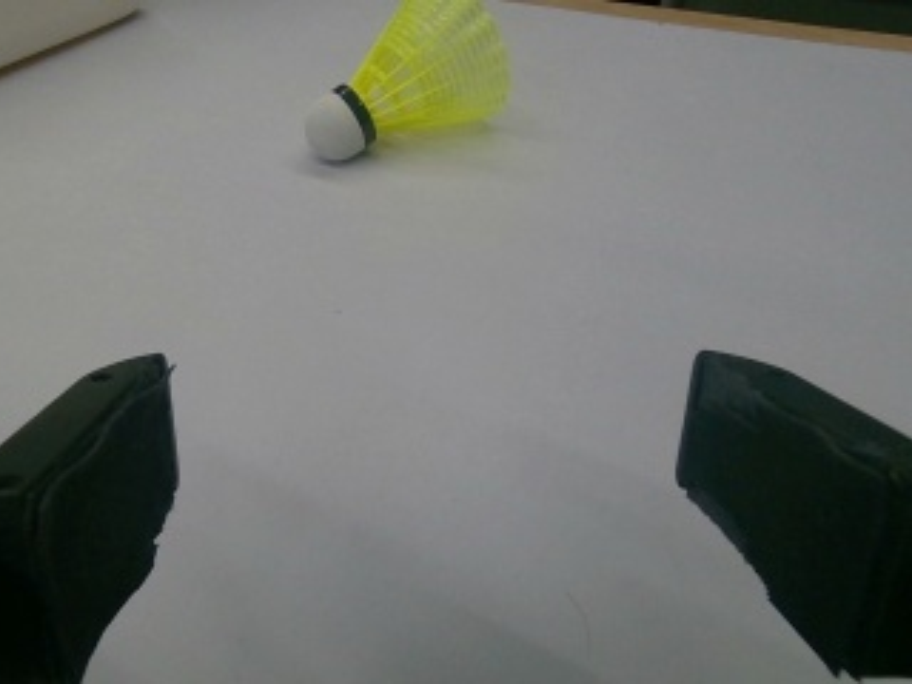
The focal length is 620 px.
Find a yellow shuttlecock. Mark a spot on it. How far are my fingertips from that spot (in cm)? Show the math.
Where the fingertips would meet: pixel (423, 389), depth ≈ 11.2 cm
Yellow shuttlecock: pixel (431, 75), depth ≈ 24.8 cm
Forward = object depth - fingertip depth = 24.8 - 11.2 = 13.6 cm
Right of the fingertips ≈ 1.4 cm
Down from the fingertips ≈ -11.6 cm
Straight-line distance = sqrt(forward^2 + right^2 + down^2) = sqrt(13.6^2 + 1.4^2 + (-11.6)^2) = 17.9 cm
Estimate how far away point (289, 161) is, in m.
0.26
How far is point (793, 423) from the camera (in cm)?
7.5
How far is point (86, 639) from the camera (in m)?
0.07
